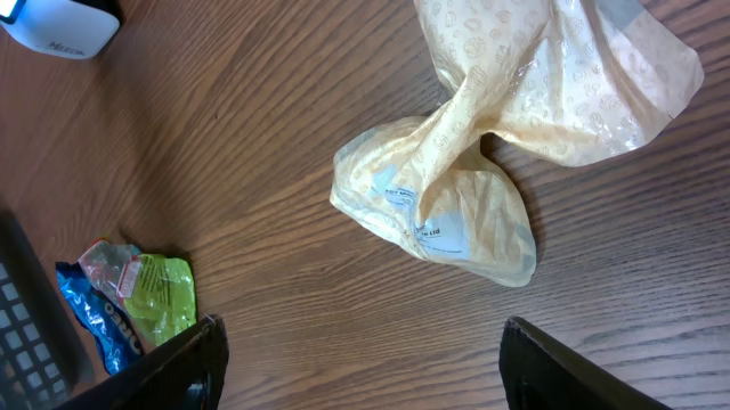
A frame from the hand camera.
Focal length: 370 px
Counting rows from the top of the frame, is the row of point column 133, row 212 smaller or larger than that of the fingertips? Smaller.
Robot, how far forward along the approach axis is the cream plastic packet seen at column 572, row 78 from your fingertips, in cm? 9.5 cm.
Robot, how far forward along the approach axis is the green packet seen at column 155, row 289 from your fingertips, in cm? 26.3 cm.
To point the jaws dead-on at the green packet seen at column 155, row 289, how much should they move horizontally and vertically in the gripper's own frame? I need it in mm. Left 234 mm; down 190 mm.
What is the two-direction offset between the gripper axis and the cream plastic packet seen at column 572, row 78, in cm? Right 9.0 cm; up 5.5 cm.
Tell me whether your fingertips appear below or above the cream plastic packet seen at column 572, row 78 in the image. Below.
